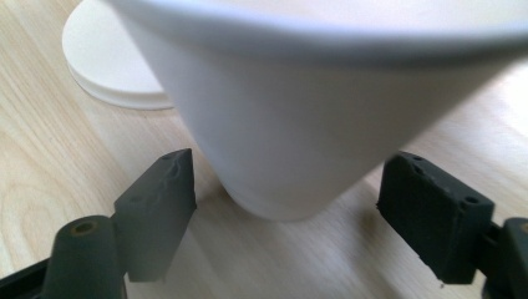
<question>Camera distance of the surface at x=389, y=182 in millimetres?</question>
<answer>about 86 millimetres</answer>
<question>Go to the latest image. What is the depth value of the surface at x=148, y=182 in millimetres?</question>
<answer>about 69 millimetres</answer>
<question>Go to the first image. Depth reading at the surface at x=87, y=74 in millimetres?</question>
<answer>about 126 millimetres</answer>
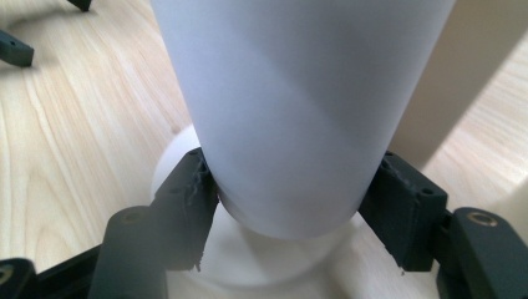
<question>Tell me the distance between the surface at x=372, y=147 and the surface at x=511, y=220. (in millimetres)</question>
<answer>about 117 millimetres</answer>
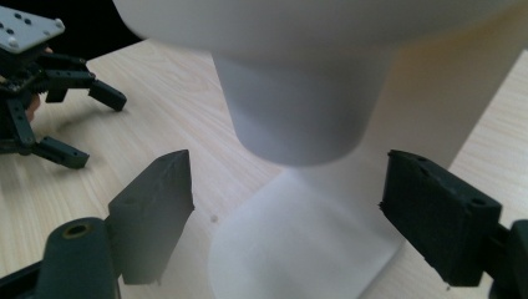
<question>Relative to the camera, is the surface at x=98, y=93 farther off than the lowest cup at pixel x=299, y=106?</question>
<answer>yes</answer>
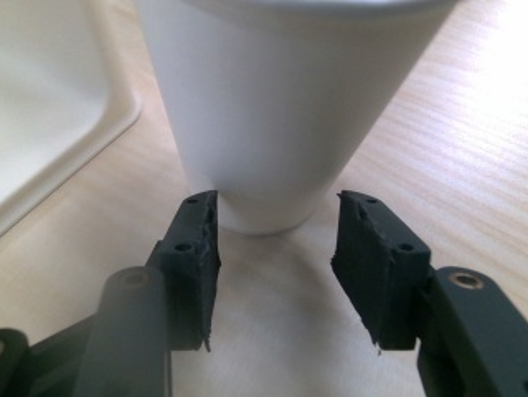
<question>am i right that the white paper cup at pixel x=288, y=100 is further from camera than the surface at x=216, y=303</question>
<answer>no</answer>
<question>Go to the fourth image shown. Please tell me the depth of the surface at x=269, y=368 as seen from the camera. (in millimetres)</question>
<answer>about 107 millimetres</answer>
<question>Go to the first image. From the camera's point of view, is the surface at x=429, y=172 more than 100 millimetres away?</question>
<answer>no</answer>
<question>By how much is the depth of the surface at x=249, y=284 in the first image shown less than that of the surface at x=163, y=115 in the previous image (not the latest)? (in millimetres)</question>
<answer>241 millimetres</answer>
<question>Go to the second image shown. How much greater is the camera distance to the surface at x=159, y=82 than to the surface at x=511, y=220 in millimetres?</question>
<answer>about 78 millimetres</answer>
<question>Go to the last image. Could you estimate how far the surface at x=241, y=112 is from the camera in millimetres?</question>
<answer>about 72 millimetres</answer>
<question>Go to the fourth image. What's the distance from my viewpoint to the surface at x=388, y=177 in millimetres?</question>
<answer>about 151 millimetres</answer>
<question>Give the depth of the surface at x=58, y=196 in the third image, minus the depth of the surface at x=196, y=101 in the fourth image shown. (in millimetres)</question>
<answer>172 millimetres</answer>
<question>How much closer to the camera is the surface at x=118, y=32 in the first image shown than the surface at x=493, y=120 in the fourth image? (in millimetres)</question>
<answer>36 millimetres</answer>
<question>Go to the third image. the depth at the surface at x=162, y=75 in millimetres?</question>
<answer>about 408 millimetres</answer>
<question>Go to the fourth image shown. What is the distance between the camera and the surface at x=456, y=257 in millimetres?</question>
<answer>about 134 millimetres</answer>
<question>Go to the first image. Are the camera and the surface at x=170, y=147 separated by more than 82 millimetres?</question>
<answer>yes</answer>
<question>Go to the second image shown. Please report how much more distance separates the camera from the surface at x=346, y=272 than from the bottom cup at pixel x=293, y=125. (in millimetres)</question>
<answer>about 65 millimetres</answer>
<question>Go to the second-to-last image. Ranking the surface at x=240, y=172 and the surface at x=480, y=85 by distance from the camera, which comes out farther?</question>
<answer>the surface at x=240, y=172</answer>
